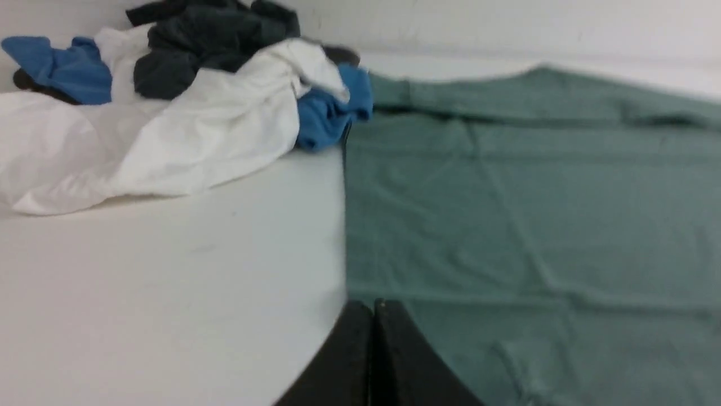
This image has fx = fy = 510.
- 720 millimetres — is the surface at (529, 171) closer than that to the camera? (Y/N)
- Y
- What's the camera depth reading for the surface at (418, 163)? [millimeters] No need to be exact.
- 500 millimetres
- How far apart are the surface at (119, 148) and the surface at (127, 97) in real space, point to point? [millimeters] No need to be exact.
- 87 millimetres
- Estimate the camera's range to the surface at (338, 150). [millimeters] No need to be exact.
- 520 millimetres
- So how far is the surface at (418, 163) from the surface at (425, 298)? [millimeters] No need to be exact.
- 185 millimetres
